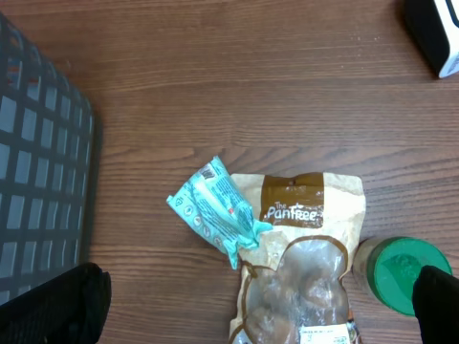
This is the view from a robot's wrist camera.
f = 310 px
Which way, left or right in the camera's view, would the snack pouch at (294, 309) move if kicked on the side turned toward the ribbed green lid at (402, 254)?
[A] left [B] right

[A]

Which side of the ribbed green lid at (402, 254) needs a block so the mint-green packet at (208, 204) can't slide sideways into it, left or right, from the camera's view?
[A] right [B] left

[B]

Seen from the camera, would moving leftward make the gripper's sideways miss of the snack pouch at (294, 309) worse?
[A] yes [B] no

[A]

